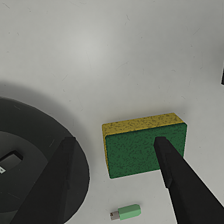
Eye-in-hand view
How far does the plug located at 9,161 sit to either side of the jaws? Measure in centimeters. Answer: Close to 12.7 cm left.
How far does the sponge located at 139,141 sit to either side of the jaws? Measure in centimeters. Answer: Close to 3.5 cm right.
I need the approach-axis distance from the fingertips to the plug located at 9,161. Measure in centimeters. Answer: About 6.5 cm, forward only.
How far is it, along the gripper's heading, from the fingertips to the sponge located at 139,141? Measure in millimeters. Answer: Roughly 72 mm ahead of the tips.
